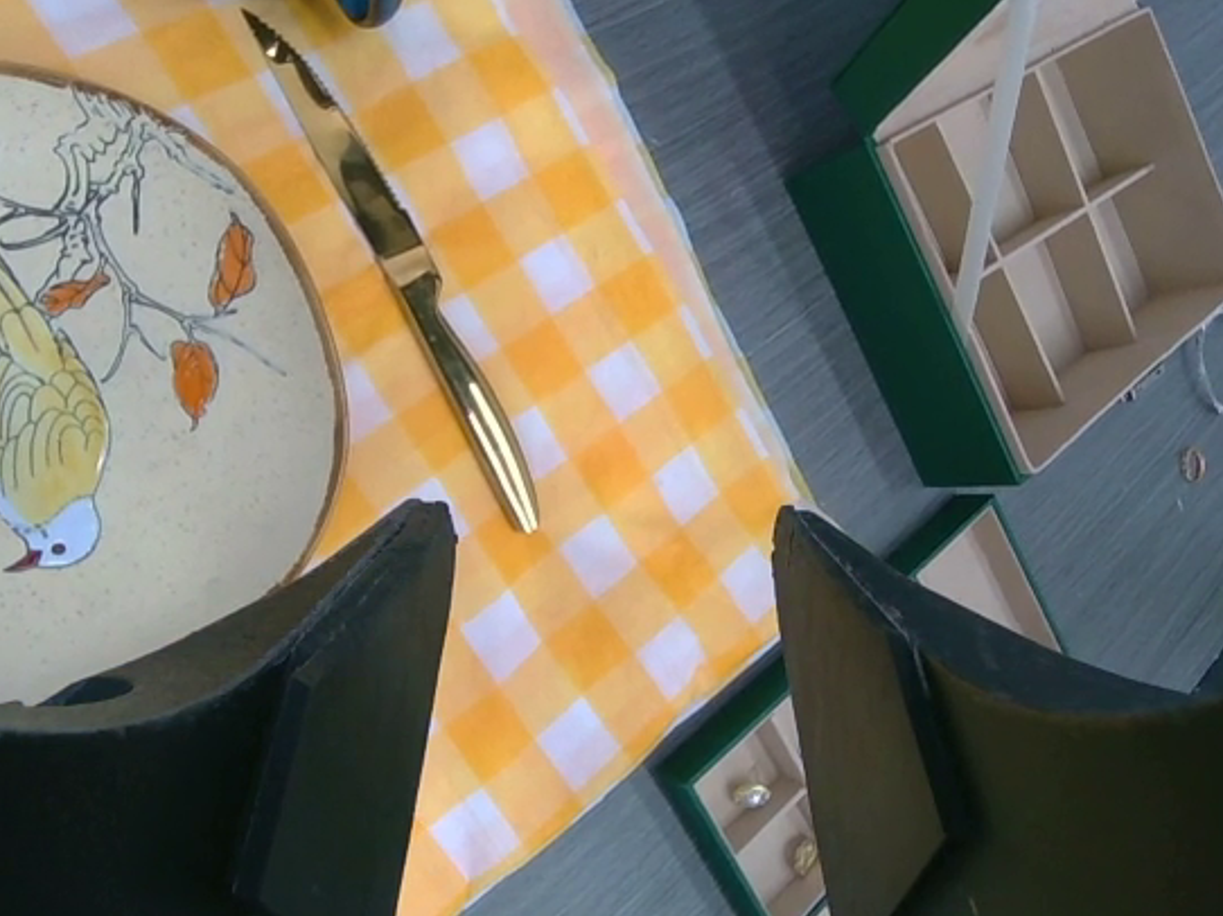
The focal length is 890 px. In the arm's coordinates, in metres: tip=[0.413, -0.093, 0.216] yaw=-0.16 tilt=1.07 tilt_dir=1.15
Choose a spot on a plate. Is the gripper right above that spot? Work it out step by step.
Plate: at (127, 404)
Spot straight below the gripper: (387, 527)
Gap right in the image ≈ -0.085 m
Gap up in the image ≈ 0.039 m
Image right, in the arm's axes = (cos(yaw), sin(yaw)) = (cos(-0.16), sin(-0.16)) = (0.987, -0.159)
Image up, in the arm's axes = (-sin(yaw), cos(yaw)) = (0.159, 0.987)
Move = gap right × image right + gap up × image up = -0.085 × (0.987, -0.159) + 0.039 × (0.159, 0.987) = (-0.078, 0.052) m
Goal = tip + move = (0.413, -0.093) + (-0.078, 0.052) = (0.335, -0.041) m
Distance to move = √((-0.078)² + 0.052²) = 0.094 m
Lined up (within 0.02 m)? 0.094 ≥ 0.02, so no
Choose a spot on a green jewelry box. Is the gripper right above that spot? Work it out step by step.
Green jewelry box: at (960, 553)
Spot straight below the gripper: (387, 527)
Gap right in the image ≈ 0.288 m
Gap up in the image ≈ -0.013 m
Image right, in the arm's axes = (cos(yaw), sin(yaw)) = (cos(-0.16), sin(-0.16)) = (0.987, -0.159)
Image up, in the arm's axes = (-sin(yaw), cos(yaw)) = (0.159, 0.987)
Move = gap right × image right + gap up × image up = 0.288 × (0.987, -0.159) + (-0.013) × (0.159, 0.987) = (0.282, -0.059) m
Goal = tip + move = (0.413, -0.093) + (0.282, -0.059) = (0.695, -0.152) m
Distance to move = √(0.282² + (-0.059)²) = 0.288 m
Lined up (within 0.02 m)? 0.288 ≥ 0.02, so no
